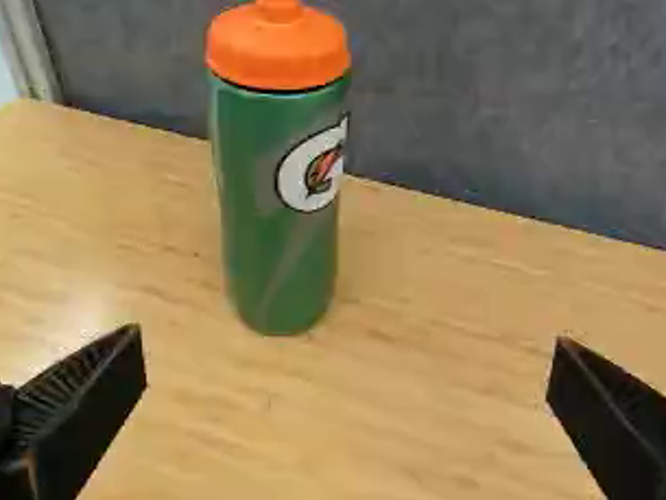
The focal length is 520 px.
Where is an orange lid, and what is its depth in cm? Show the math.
Location: (274, 44)
Edge pixels: (208, 36), (346, 36)
Size in pixels = 346 − 208 = 138 px
Physical size ≈ 6.5 cm
Depth = focal length × physical size / size in pixels = 520 × 6.5 / 138 = 24.5 cm
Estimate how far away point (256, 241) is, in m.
0.306
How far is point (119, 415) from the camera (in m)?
0.166
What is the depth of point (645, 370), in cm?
36.8
